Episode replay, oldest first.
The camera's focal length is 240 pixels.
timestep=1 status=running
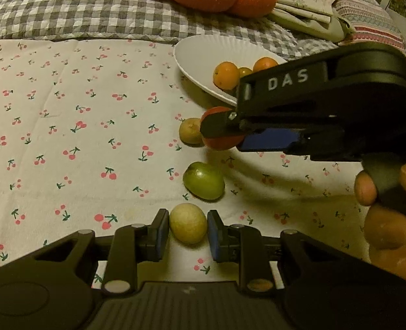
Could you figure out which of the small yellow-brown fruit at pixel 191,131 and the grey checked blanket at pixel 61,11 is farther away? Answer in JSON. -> {"estimate": "grey checked blanket"}
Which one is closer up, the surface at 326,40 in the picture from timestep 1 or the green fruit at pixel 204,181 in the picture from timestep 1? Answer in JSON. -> {"estimate": "green fruit at pixel 204,181 in the picture from timestep 1"}
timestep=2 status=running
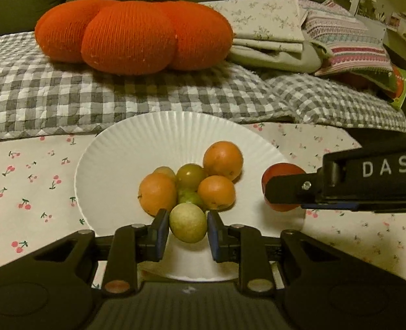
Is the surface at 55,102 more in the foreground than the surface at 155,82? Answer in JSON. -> {"estimate": true}
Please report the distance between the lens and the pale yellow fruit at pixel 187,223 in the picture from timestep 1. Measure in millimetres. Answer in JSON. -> {"estimate_mm": 150}
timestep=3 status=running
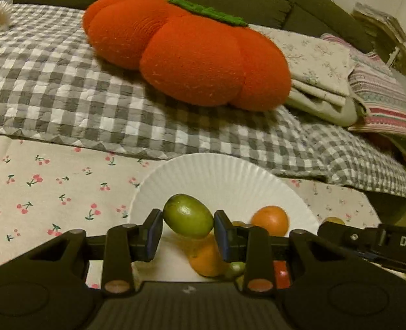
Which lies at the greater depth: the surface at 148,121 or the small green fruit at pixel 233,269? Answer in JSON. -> {"estimate": "surface at 148,121"}
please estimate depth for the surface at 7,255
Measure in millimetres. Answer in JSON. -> {"estimate_mm": 143}
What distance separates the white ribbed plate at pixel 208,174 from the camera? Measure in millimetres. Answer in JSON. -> {"estimate_mm": 267}
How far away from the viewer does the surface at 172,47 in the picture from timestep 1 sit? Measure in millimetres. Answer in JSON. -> {"estimate_mm": 370}
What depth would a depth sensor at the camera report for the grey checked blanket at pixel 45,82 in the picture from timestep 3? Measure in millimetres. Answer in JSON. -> {"estimate_mm": 236}
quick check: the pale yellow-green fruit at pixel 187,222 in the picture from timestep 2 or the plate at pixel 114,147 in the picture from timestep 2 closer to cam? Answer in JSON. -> {"estimate": "pale yellow-green fruit"}
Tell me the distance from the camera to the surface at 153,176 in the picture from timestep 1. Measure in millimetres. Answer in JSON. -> {"estimate_mm": 208}
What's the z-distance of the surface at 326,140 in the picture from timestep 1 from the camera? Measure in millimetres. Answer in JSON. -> {"estimate_mm": 153}
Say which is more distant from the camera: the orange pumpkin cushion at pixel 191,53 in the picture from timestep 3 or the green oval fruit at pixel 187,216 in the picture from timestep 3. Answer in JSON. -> {"estimate": "orange pumpkin cushion"}
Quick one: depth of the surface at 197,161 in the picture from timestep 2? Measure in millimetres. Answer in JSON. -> {"estimate_mm": 276}
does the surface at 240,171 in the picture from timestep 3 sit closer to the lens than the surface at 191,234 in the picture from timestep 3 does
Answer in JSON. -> {"estimate": false}
